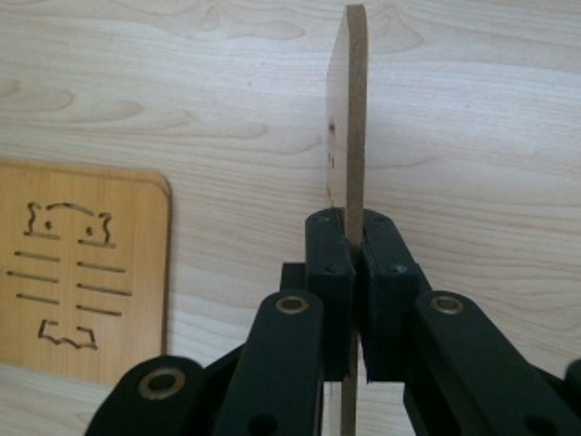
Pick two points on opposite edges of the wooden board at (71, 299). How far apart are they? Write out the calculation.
Actual size ≈ 14.5 cm
Edges: (69, 376), (75, 165)
Size in the image = √((75 - 69)² + (376 - 165)²) = 211 px
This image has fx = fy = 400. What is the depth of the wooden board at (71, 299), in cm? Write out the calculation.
Distance = focal length × actual size / size in the image = 400 × 14.5 / 211 = 27.5 cm
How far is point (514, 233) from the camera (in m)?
0.22
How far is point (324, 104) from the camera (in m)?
0.23
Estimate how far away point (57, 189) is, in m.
0.26
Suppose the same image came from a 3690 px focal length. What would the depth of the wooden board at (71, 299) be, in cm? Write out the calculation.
Distance = focal length × actual size / size in the image = 3690 × 14.5 / 211 = 253.6 cm
